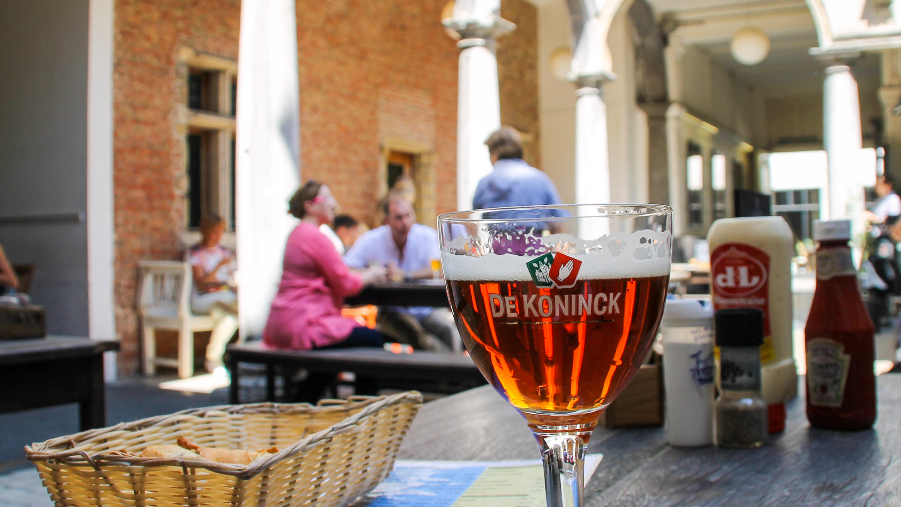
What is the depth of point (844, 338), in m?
0.982
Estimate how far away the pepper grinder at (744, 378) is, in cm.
88.9
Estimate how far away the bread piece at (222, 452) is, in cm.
59.5
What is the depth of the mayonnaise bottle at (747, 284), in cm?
99.9
